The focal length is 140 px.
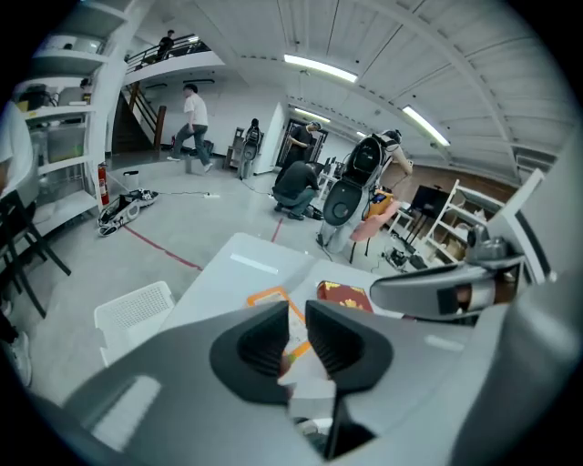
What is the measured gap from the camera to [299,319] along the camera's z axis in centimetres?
25.9

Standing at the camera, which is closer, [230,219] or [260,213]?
[230,219]

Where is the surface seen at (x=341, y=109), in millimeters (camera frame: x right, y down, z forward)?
(1359, -3719, 3213)

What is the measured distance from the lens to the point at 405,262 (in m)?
1.828

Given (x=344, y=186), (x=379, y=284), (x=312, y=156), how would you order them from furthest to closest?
(x=312, y=156), (x=344, y=186), (x=379, y=284)

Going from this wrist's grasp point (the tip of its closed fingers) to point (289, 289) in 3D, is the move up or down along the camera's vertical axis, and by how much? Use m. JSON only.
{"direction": "down", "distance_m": 0.124}

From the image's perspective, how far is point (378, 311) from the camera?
43.1 cm

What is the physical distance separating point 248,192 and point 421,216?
4.232 meters

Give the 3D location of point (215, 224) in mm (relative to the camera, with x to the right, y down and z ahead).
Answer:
(-793, -82, 1241)

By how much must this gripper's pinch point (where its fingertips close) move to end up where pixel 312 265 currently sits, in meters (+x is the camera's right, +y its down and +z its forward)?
(0.061, 0.080, 0.439)

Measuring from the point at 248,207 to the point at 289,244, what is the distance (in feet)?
2.879

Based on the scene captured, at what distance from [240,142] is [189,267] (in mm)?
3932

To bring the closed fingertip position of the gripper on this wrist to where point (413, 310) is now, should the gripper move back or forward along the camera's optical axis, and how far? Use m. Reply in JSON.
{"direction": "back", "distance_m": 0.031}

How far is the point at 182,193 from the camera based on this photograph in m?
1.523

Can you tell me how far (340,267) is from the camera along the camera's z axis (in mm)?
601

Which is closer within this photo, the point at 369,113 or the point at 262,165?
the point at 369,113

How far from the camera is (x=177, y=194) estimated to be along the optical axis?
1.456 meters

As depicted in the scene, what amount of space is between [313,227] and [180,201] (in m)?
1.797

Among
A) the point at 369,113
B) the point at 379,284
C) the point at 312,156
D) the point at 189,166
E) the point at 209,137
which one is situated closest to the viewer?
the point at 379,284

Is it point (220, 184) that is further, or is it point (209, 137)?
point (209, 137)

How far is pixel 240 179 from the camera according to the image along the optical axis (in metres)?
2.971

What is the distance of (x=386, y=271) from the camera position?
1.599 metres

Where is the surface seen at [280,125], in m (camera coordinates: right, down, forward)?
(-0.542, -3.682, 3.983)

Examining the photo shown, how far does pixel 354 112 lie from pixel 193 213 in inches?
183.55

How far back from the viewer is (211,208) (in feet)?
4.798

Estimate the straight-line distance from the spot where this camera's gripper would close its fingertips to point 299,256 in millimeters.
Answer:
465

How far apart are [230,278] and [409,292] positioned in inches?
15.87
